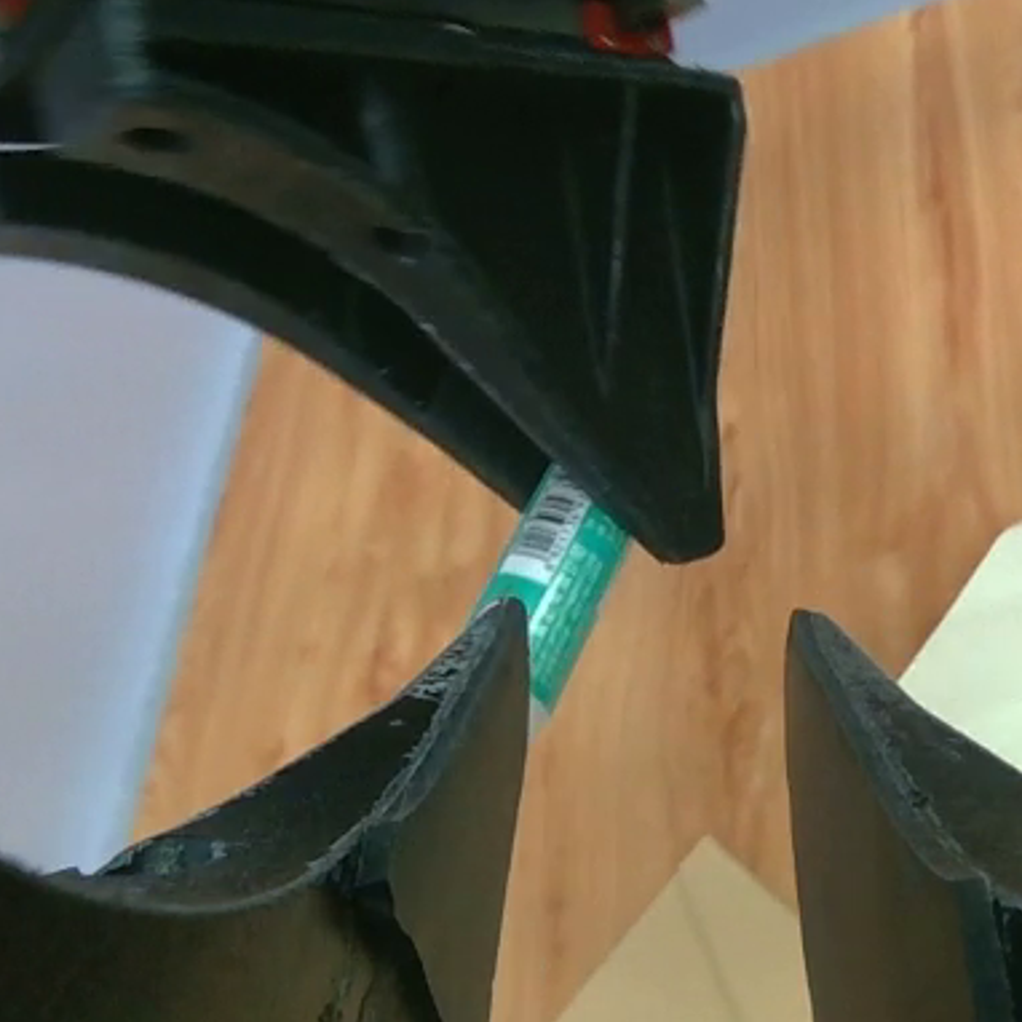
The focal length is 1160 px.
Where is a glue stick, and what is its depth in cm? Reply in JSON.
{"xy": [565, 595], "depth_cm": 18.8}
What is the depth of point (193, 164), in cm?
14.1
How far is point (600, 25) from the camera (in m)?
0.176
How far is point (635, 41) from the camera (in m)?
0.180
